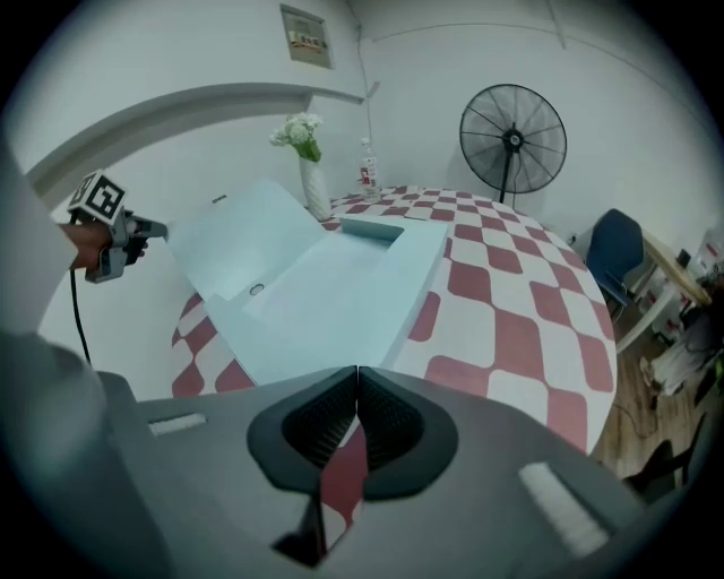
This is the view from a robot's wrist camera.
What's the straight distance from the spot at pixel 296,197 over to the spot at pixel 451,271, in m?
1.244 m
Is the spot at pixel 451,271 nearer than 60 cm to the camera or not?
Yes
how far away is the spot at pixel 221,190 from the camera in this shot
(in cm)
71.1 cm
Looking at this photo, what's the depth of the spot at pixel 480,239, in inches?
12.4 in
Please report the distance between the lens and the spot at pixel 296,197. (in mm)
1143 mm
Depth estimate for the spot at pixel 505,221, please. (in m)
0.371 m
